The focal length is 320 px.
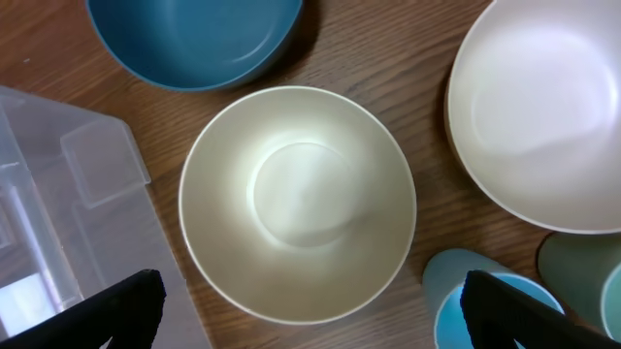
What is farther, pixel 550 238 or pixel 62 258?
pixel 62 258

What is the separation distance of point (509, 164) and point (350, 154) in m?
0.13

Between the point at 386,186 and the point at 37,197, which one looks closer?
the point at 386,186

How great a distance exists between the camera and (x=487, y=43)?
246 mm

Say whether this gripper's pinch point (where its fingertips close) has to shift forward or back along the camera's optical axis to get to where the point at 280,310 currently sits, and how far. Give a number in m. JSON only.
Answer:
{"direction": "forward", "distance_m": 0.140}

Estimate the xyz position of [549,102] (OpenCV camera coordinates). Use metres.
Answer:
(0.194, -0.057, 0.249)

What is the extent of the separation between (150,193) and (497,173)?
0.31 meters

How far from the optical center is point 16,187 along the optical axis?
1.057ft

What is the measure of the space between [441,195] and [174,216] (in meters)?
0.25

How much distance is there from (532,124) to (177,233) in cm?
32.8

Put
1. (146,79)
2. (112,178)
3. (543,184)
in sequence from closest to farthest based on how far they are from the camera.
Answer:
(146,79), (543,184), (112,178)

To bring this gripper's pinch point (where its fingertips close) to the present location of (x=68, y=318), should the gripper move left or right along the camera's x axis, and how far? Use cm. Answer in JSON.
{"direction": "left", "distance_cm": 4.9}

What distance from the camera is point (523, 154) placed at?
255mm

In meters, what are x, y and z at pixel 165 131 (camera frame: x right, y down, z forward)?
(-0.136, -0.040, 0.299)

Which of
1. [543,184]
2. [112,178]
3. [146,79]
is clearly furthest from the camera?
[112,178]

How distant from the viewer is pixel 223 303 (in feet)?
0.99

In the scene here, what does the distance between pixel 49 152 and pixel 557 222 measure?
0.44m

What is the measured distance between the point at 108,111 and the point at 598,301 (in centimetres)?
40.7

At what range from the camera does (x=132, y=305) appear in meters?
0.08

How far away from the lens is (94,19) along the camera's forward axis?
0.23 m

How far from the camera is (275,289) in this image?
0.845 feet

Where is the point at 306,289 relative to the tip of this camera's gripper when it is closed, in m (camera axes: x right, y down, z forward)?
(-0.001, 0.062, 0.166)

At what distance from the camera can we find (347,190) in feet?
0.91

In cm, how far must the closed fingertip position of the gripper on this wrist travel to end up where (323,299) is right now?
16.1

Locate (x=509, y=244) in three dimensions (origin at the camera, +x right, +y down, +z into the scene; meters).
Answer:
(0.169, 0.060, 0.262)

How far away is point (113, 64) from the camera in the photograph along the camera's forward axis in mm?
302

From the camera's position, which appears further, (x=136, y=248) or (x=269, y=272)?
(x=136, y=248)
